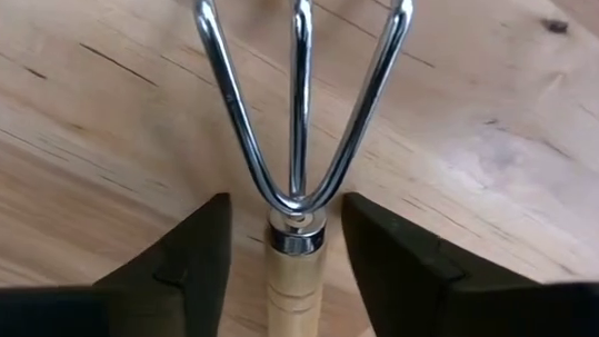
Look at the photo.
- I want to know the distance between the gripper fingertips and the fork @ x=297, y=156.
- Around 29 mm, I'd say.
